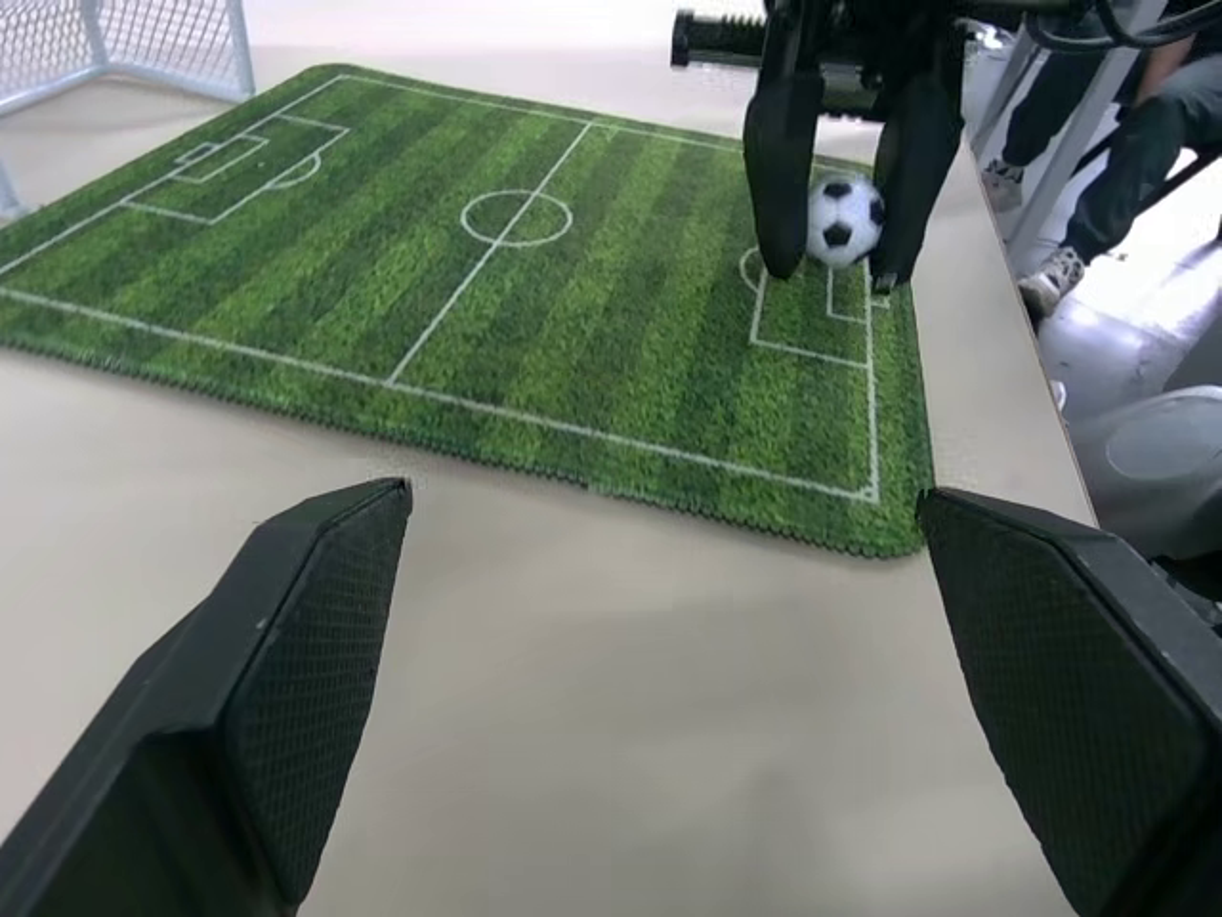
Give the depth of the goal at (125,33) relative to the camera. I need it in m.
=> approximately 0.294 m
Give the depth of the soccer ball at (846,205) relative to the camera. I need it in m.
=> approximately 0.201 m
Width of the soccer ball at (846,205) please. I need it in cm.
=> approximately 2.0 cm
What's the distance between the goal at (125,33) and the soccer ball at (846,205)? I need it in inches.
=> approximately 11.4 in
